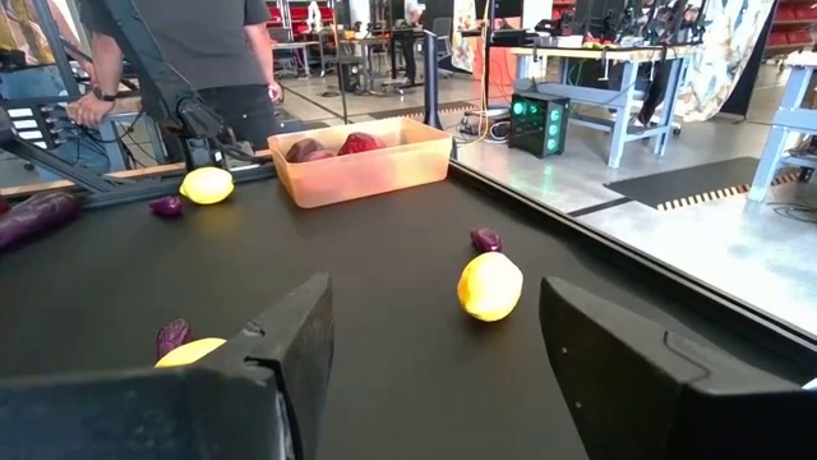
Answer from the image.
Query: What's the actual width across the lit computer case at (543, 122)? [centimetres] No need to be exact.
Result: I'd estimate 50 cm.
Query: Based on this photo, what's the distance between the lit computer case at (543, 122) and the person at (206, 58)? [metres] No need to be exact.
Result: Looks like 2.93 m.
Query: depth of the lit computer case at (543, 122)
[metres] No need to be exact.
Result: About 3.50 m from the camera.
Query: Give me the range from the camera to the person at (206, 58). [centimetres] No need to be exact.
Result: It's 116 cm away.
